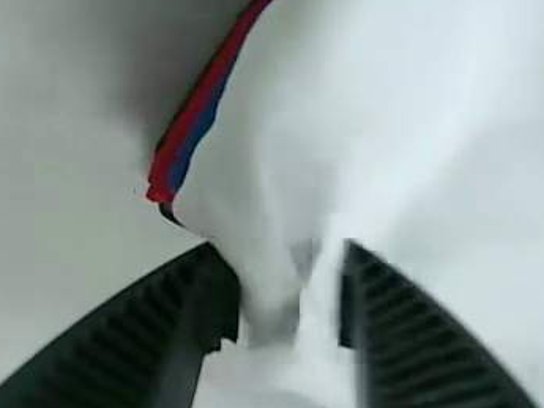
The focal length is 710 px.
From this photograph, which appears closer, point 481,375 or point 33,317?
point 481,375

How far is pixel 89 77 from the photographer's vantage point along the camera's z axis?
18.3 centimetres

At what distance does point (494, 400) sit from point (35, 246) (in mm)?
134

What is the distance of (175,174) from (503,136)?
3.60 inches

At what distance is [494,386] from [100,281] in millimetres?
126

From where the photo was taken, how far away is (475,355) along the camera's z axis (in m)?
0.101

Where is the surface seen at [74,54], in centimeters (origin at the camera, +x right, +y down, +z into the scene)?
(-5.1, -3.9, 18.2)

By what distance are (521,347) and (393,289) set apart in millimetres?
101

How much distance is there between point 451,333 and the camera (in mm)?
106

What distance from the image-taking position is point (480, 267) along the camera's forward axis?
0.195 meters

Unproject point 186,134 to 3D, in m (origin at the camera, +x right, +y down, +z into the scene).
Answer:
(-0.019, -0.016, 0.162)

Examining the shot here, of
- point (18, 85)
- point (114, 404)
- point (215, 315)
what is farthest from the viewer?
point (18, 85)

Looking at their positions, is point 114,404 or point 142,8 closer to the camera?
point 114,404

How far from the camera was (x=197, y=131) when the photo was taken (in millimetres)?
158

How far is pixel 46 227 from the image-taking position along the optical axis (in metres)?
0.189

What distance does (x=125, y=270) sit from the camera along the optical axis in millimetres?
196

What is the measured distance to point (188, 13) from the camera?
0.606 feet

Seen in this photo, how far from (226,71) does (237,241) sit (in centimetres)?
4.7

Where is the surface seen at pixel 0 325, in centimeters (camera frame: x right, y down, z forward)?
(-7.2, 3.2, 19.2)

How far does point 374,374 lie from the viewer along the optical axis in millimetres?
99

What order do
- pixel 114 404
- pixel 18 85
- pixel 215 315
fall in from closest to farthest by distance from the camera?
pixel 114 404 < pixel 215 315 < pixel 18 85

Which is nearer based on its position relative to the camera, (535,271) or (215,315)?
(215,315)

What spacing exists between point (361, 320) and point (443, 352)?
0.014 m
